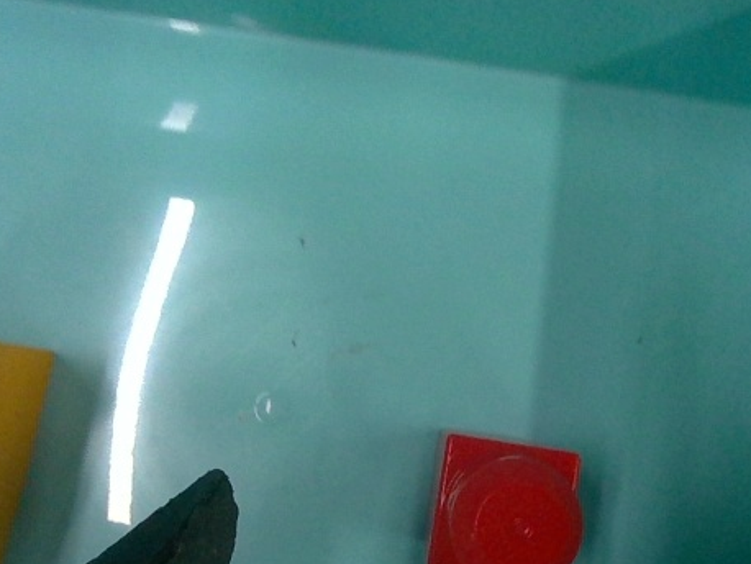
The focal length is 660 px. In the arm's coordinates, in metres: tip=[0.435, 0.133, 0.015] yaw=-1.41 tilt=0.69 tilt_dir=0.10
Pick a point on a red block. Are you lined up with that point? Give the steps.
Red block: at (507, 513)
Spot straight below the gripper: (479, 487)
Error right in the picture ≈ 0.005 m
Error up in the picture ≈ -0.005 m
Picture right, in the arm's axes = (cos(yaw), sin(yaw)) = (cos(-1.41), sin(-1.41)) = (0.160, -0.987)
Picture up, in the arm's axes = (-sin(yaw), cos(yaw)) = (0.987, 0.160)
Move = error right × picture right + error up × picture up = 0.005 × (0.160, -0.987) + (-0.005) × (0.987, 0.160) = (-0.004, -0.006) m
New position = tip + move = (0.435, 0.133) + (-0.004, -0.006) = (0.431, 0.127) m
Length of the move = √((-0.004)² + (-0.006)²) = 0.007 m
Lined up (within 0.02 m)? 0.007 < 0.02, so yes
